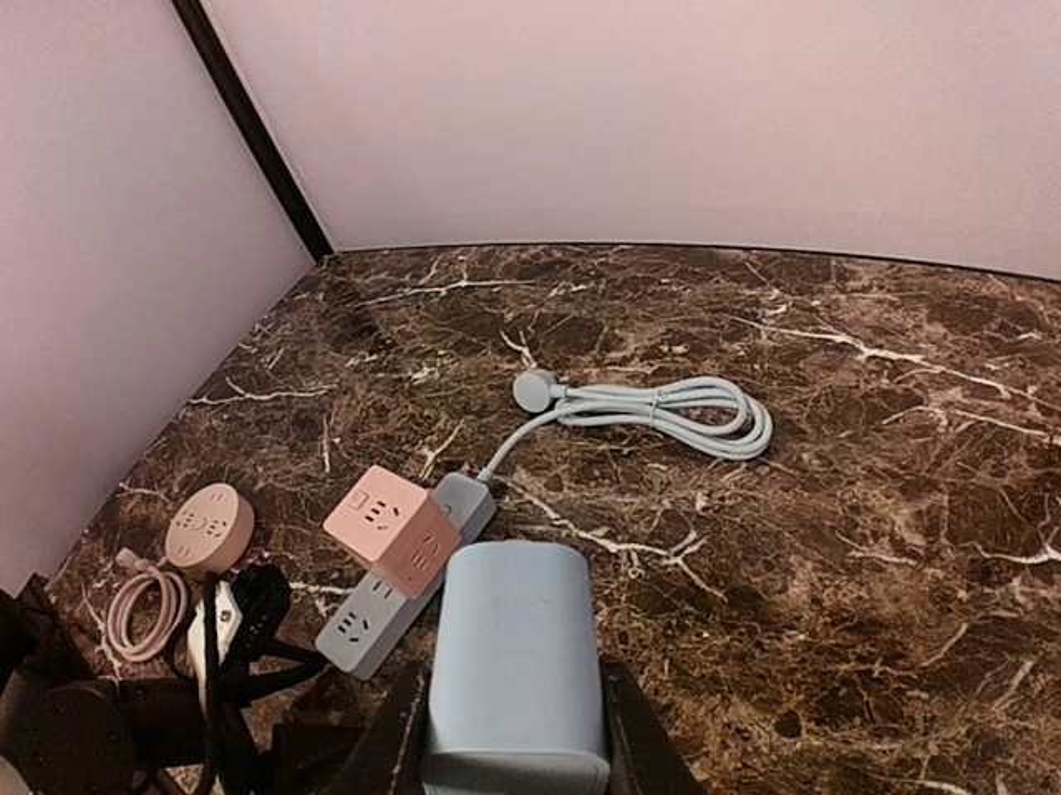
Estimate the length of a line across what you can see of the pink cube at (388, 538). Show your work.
True span ≈ 6.2 cm
Opposite edges: (364, 567), (427, 492)
Apparent span = √((427 − 364)² + (567 − 492)²) = 98 px
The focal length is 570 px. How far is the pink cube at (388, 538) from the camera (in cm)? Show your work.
Depth = focal length × true span ÷ apparent span = 570 × 6.2 ÷ 98 = 36.1 cm
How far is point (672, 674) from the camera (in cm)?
30.8
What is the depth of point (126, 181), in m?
0.647
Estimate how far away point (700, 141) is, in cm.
54.0
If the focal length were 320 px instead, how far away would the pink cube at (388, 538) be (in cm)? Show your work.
Depth = focal length × true span ÷ apparent span = 320 × 6.2 ÷ 98 = 20.2 cm
